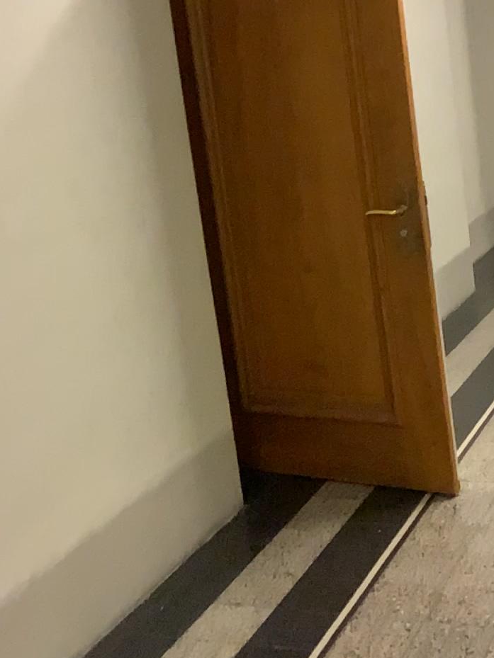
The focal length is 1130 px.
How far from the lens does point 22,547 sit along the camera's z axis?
2.99 m

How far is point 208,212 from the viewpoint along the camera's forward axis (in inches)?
167

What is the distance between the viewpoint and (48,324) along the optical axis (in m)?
3.09

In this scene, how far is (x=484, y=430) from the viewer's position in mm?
4500

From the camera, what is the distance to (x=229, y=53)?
13.3ft

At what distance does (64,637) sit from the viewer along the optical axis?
10.3 ft

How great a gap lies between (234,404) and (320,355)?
392 millimetres

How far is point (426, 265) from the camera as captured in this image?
3.82 m

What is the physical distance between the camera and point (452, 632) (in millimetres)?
3000

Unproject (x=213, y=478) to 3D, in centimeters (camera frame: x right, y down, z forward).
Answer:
(-12, 52, 398)

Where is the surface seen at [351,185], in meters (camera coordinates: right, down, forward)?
(0.36, -0.49, 3.87)

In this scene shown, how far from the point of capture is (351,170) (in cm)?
385

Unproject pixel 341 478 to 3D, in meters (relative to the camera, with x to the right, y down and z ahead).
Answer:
(0.35, 0.55, 4.19)
